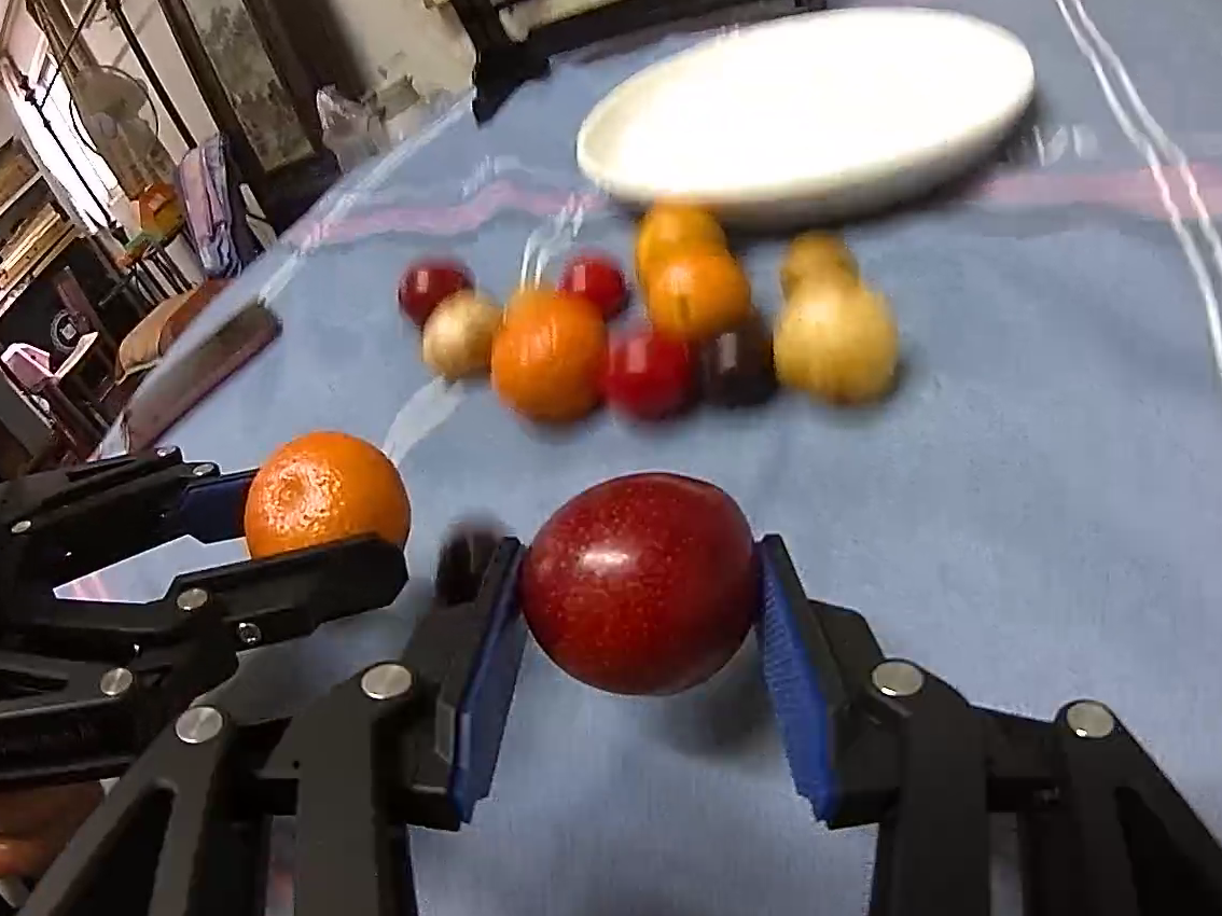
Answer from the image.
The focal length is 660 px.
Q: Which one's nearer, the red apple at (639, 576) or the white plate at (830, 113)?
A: Closer: the red apple
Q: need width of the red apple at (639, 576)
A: About 4.0 centimeters across.
